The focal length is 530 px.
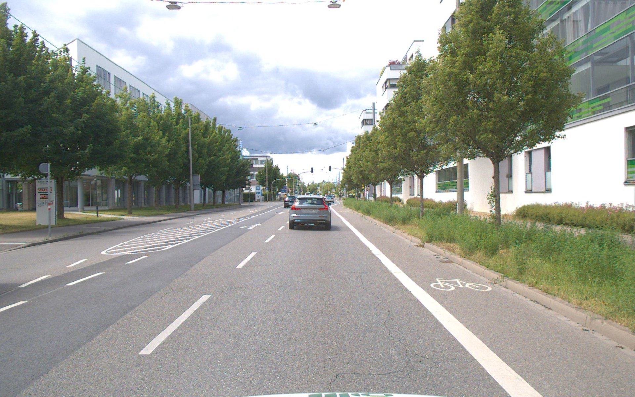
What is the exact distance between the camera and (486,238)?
12010 millimetres

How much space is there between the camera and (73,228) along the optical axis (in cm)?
2771

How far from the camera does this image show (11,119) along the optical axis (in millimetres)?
23001

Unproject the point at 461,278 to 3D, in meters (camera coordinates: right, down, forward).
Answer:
(2.52, 1.44, 9.67)

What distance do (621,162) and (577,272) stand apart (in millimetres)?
14942

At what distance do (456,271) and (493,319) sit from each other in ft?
13.2

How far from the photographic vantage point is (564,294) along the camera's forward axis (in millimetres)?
7423

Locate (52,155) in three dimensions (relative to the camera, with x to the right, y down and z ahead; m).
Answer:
(-15.25, -2.15, 30.12)

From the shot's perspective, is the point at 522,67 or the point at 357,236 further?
the point at 357,236

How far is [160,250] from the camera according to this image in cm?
1521

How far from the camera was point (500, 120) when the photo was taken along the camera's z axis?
14158 millimetres

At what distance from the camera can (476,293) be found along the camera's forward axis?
8295 millimetres

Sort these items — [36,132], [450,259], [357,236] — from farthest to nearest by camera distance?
[36,132] > [357,236] > [450,259]

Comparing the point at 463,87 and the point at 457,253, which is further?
the point at 463,87

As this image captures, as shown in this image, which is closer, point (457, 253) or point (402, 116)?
point (457, 253)

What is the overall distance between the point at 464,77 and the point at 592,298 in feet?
27.1

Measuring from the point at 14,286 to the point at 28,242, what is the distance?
11.5 m

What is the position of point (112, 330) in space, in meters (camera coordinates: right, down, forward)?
(-2.36, 1.45, 6.02)

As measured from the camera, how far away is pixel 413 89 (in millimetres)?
25596

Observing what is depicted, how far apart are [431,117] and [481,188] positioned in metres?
25.9

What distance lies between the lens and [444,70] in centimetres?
1437

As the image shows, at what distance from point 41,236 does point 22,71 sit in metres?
7.36

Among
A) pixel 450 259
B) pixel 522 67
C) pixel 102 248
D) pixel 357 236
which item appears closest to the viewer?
pixel 450 259
